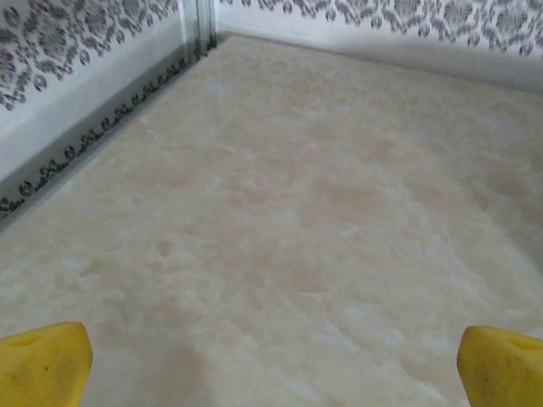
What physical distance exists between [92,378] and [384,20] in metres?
0.492

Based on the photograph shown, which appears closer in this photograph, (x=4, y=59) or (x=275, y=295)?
(x=275, y=295)

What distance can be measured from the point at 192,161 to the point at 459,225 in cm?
22.7

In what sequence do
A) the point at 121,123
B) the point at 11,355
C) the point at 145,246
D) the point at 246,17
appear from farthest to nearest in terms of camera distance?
the point at 246,17 > the point at 121,123 > the point at 145,246 > the point at 11,355

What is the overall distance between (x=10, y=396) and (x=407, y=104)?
431 millimetres

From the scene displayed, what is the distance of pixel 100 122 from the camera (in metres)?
0.419

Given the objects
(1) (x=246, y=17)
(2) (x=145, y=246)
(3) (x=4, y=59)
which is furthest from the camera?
(1) (x=246, y=17)

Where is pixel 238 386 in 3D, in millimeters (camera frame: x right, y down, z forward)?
(-17, 98, 196)

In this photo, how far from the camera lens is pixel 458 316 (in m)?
0.232

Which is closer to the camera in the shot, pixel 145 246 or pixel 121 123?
pixel 145 246

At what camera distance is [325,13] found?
1.610 feet

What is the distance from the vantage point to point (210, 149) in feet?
1.123

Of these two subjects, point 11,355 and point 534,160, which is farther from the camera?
point 534,160

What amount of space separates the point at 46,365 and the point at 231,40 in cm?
51.8

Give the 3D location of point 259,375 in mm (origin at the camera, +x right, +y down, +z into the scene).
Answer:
(-6, 94, 201)

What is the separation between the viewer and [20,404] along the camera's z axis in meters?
0.070

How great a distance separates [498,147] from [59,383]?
40.6cm

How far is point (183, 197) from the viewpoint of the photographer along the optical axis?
29.6cm

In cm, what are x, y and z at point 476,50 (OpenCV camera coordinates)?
(25.5, -19.1, 46.0)

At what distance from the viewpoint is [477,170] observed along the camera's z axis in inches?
13.30

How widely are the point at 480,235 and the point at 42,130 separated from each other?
15.49 inches

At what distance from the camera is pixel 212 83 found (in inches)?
16.92

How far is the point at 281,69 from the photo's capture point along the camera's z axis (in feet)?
1.522
